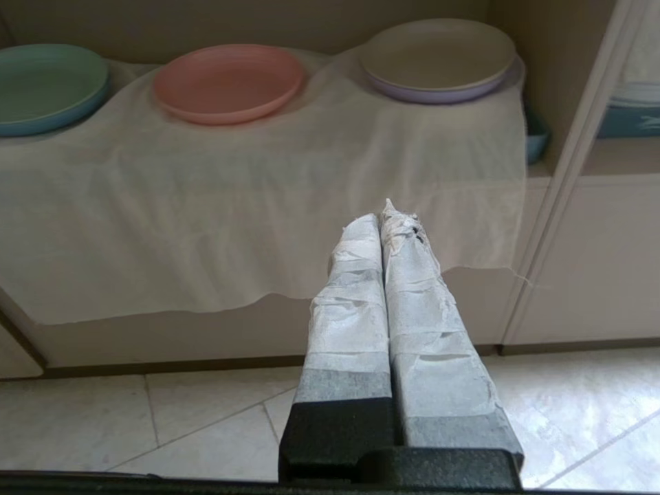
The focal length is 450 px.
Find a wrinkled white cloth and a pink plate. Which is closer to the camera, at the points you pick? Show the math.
Wrinkled white cloth: at (135, 214), depth ≈ 54.2 cm
Pink plate: at (227, 83), depth ≈ 60.4 cm
Comparison: 54.2 < 60.4
Closer: wrinkled white cloth
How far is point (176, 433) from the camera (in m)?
0.736
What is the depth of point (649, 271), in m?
0.658
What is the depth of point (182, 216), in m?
0.547
